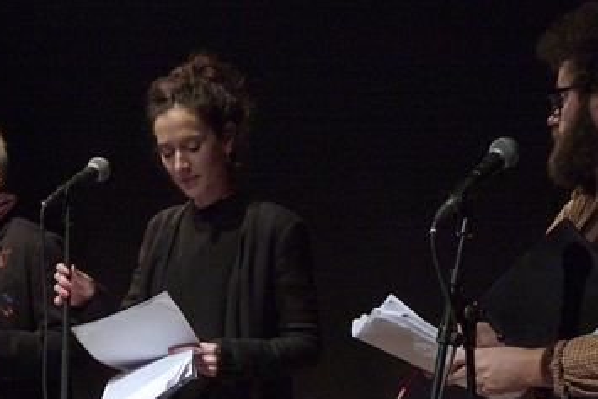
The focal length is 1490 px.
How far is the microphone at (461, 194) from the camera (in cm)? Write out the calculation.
Edges: (429, 225), (518, 144)
Real span parallel to the image plane: about 19.2 cm
Span in pixels = sqrt((518 - 429)^2 + (225 - 144)^2) = 120 px
Distance = focal length * real span / span in pixels = 1490 * 19.2 / 120 = 238.4 cm
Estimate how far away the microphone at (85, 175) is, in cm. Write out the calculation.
Edges: (41, 209), (105, 156)
Real span parallel to the image plane: about 17.1 cm
Span in pixels = sqrt((105 - 41)^2 + (209 - 156)^2) = 83 px
Distance = focal length * real span / span in pixels = 1490 * 17.1 / 83 = 307.0 cm
